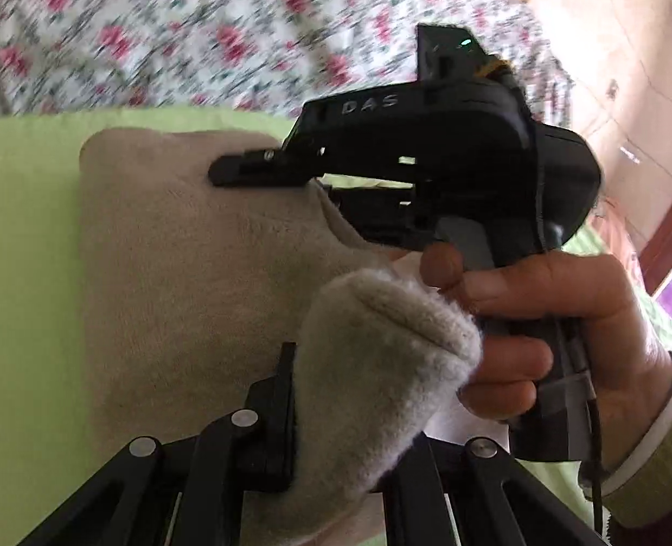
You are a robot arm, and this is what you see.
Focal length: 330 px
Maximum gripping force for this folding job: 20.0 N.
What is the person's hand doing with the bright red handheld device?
The handheld device is black rather than bright red, and the hand is gripping its handle.
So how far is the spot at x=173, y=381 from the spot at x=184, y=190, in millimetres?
Approx. 105mm
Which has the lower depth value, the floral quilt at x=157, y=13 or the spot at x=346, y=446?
The spot at x=346, y=446
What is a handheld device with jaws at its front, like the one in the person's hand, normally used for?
It is normally used for grasping and moving objects.
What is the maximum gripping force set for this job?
The maximum gripping force for this job is 20.0 N.
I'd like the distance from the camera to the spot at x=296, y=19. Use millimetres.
Approx. 320mm
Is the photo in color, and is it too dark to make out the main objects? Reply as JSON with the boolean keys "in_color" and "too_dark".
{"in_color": true, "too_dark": false}
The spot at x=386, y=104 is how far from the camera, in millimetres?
Approx. 101mm
